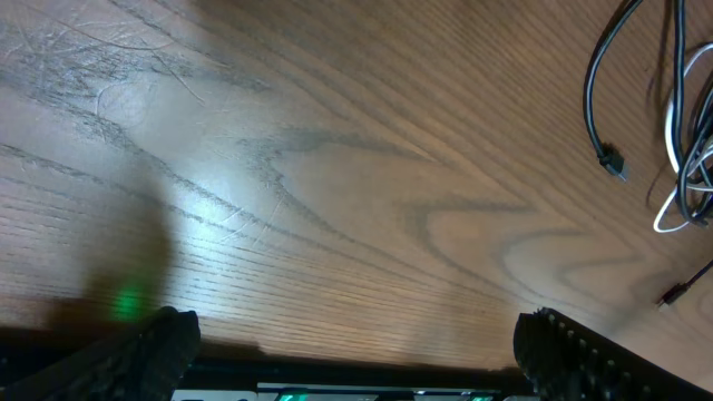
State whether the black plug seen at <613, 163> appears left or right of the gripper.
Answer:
Right.
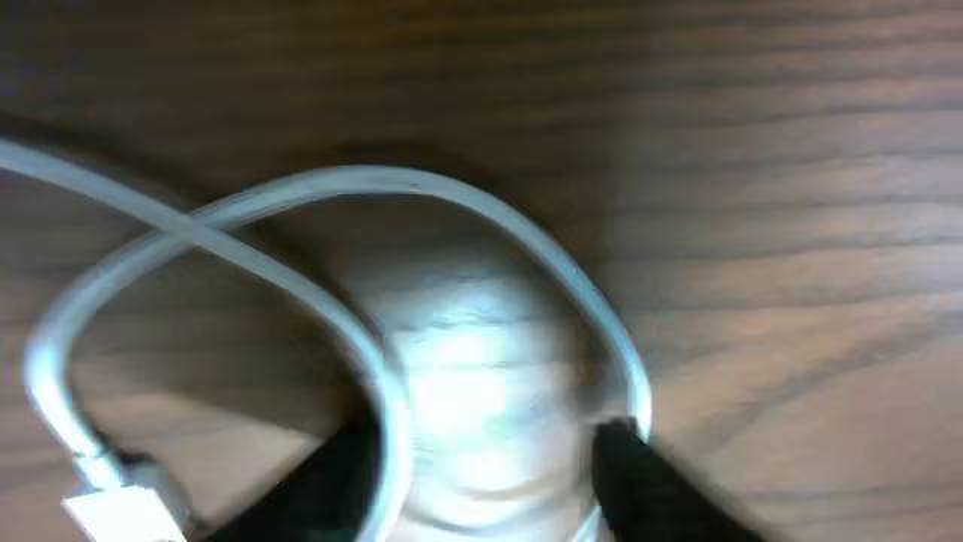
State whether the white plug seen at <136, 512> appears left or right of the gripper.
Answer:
Left.
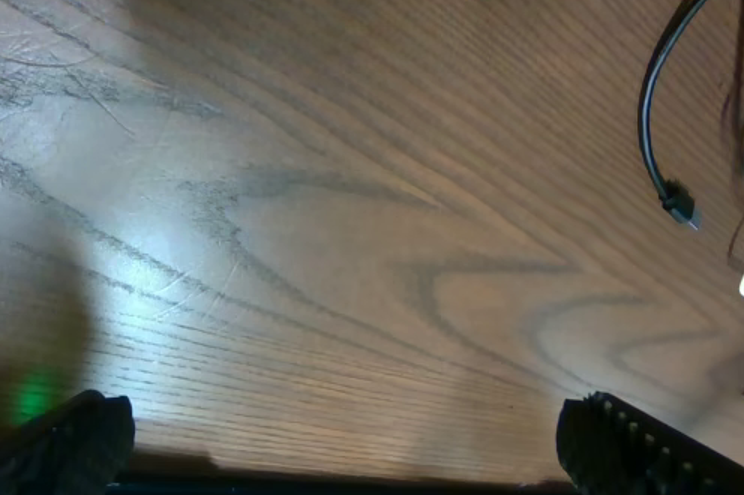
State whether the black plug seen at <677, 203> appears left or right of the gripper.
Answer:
Right.
